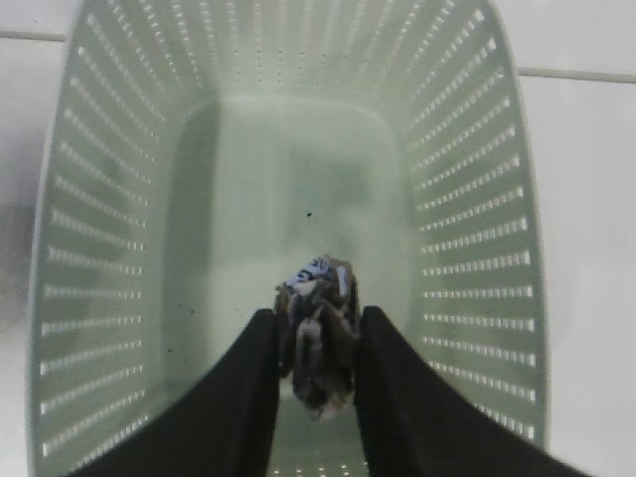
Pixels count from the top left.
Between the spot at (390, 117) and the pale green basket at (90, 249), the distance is 0.157m.
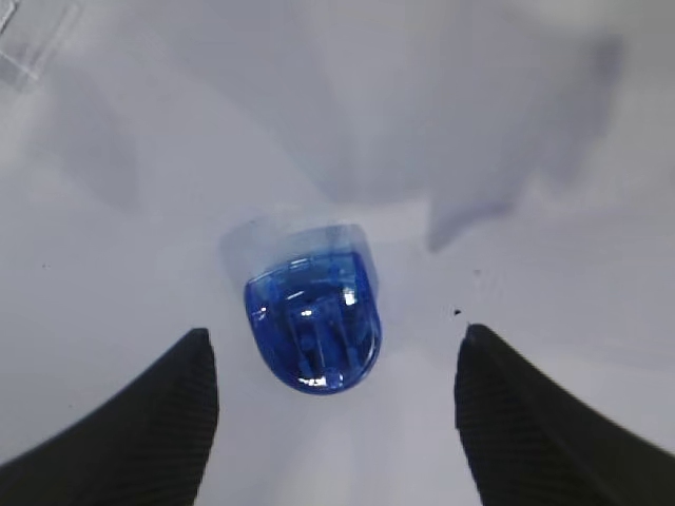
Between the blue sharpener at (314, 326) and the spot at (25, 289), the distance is 0.088m.
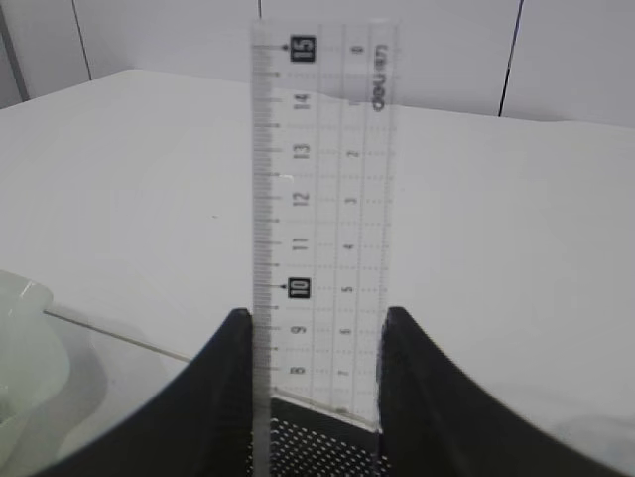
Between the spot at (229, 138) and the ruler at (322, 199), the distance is 0.553m.
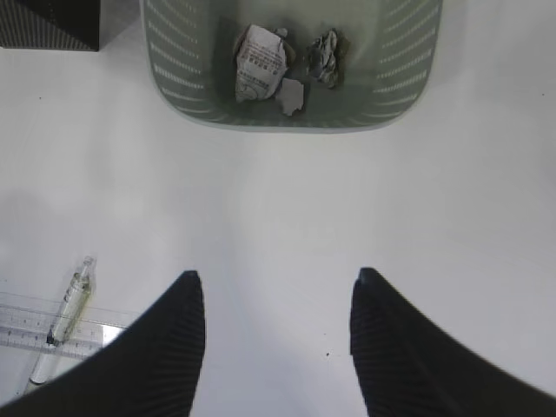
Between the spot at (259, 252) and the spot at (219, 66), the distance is 0.139m.
